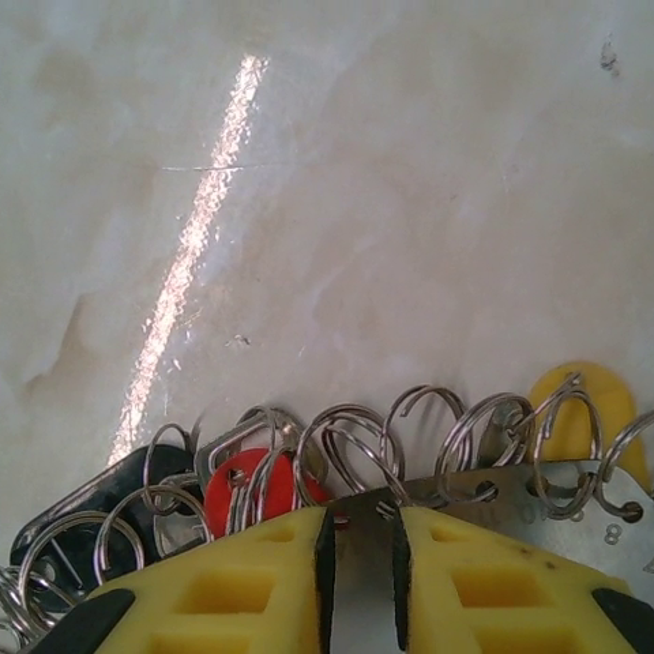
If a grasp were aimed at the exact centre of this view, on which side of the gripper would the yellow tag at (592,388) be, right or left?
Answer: right
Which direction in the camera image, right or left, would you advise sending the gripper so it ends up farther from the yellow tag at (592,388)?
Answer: left
